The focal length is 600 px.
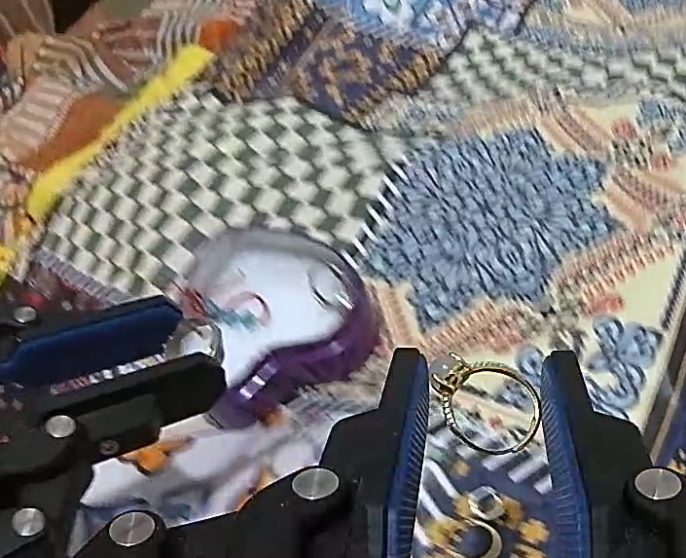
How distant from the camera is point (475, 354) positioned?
23.8 cm

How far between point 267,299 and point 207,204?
0.106m

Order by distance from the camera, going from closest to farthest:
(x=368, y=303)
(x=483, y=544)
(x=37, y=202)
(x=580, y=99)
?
(x=483, y=544) < (x=368, y=303) < (x=580, y=99) < (x=37, y=202)

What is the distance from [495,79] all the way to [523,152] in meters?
0.140

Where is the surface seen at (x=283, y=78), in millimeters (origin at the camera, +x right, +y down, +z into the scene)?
(-54, -165, 485)

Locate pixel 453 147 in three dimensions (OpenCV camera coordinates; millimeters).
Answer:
(63, -75, 335)

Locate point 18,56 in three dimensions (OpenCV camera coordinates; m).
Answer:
(-0.606, -0.370, 0.921)

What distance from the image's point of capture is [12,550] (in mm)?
98

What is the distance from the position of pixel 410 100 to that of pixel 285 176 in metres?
0.127

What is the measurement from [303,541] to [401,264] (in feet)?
0.786

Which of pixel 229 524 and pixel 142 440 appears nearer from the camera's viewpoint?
pixel 229 524

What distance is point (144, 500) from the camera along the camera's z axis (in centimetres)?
25.9

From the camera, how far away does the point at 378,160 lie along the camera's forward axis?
35.0 centimetres

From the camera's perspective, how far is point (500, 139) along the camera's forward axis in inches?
13.08

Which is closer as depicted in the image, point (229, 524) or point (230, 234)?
point (229, 524)

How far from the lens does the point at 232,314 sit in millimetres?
297

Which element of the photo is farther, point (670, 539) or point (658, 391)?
point (658, 391)

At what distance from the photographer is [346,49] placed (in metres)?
0.490

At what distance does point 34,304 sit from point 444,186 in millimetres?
301

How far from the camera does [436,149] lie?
13.37 inches

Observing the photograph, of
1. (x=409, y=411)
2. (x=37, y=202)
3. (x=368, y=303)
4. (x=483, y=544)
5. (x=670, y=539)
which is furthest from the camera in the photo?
(x=37, y=202)

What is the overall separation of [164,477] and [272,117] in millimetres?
256

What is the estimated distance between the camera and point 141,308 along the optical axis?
0.176 metres
